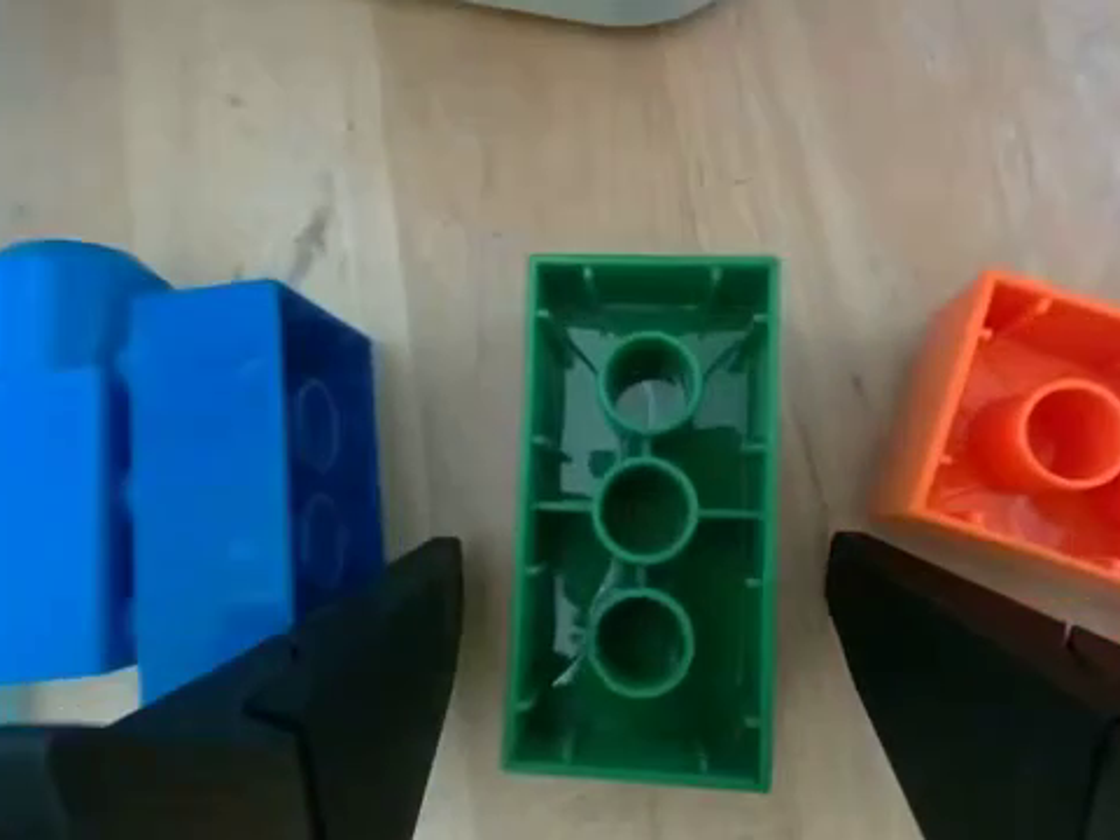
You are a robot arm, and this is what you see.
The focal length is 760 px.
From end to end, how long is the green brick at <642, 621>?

about 6.2 centimetres

